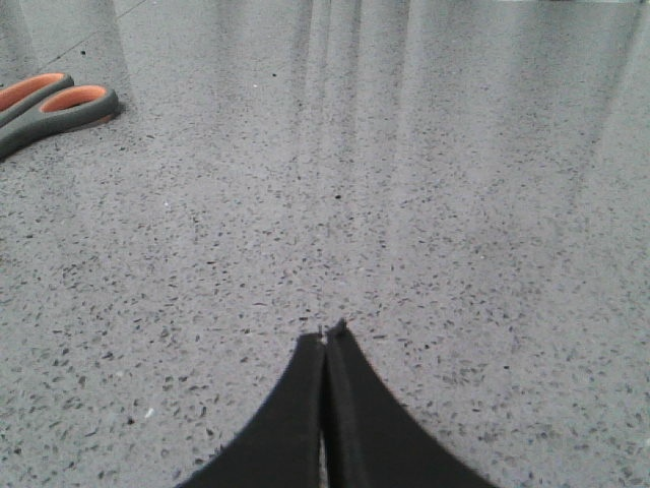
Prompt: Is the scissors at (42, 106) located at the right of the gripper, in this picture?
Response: no

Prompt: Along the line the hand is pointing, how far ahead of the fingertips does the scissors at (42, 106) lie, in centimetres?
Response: 22.2

